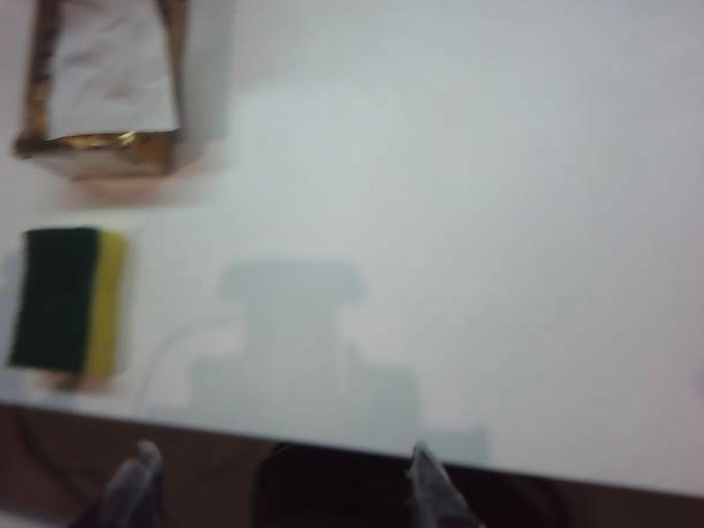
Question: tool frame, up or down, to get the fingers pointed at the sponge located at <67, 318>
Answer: down

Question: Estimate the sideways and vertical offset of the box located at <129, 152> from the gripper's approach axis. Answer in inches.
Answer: left 5.3 in and down 1.9 in

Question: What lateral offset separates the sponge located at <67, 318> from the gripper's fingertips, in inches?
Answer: left 7.1 in

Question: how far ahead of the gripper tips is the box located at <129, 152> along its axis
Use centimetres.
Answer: 26.4 cm

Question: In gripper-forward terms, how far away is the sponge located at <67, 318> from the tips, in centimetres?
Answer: 21.8 cm

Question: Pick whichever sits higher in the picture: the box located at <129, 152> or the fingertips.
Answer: the box located at <129, 152>

